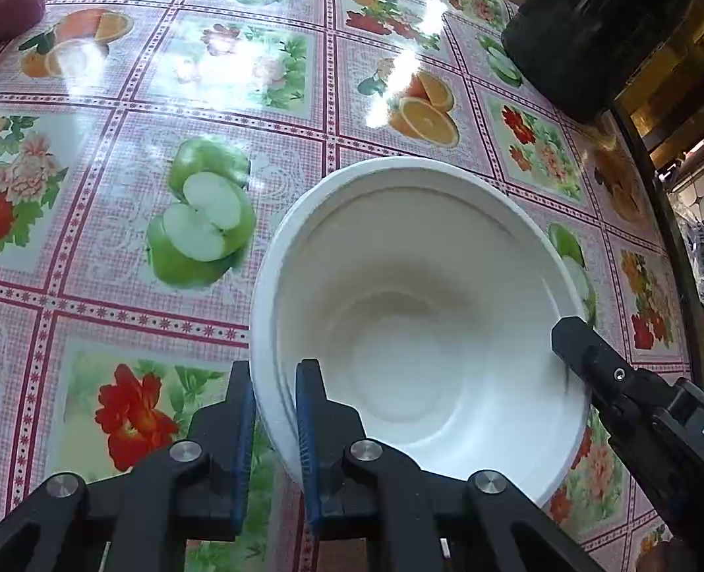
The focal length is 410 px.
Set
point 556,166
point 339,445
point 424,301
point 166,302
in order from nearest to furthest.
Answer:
point 339,445, point 166,302, point 424,301, point 556,166

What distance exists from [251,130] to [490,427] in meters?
0.20

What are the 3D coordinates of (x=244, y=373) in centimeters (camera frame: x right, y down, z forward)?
(-2.9, 2.5, 10.9)

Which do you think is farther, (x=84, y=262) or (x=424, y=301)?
(x=424, y=301)

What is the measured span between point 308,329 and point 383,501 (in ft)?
0.30

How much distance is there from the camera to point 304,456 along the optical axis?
86 millimetres

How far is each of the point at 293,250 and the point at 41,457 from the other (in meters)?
0.13

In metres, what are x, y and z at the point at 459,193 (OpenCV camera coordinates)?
(0.049, -0.040, 0.175)

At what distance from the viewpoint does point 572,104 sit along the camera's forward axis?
35.5 cm

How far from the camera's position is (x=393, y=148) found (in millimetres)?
242

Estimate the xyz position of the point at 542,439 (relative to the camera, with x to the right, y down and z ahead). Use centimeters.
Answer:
(8.5, 6.5, 15.3)

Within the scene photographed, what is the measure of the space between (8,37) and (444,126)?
1.089ft

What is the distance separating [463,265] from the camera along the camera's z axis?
186mm

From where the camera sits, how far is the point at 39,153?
160mm

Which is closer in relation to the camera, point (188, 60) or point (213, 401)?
point (213, 401)

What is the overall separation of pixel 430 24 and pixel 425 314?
30.6 centimetres

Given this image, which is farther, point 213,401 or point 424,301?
point 424,301

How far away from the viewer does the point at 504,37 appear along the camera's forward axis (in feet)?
1.23

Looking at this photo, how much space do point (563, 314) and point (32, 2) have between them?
39.0cm

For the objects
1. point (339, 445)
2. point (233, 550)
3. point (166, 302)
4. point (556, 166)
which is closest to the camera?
point (339, 445)

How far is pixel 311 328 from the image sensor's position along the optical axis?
0.513 ft

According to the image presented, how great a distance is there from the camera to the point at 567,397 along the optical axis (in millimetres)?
158

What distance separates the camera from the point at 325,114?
0.766 ft
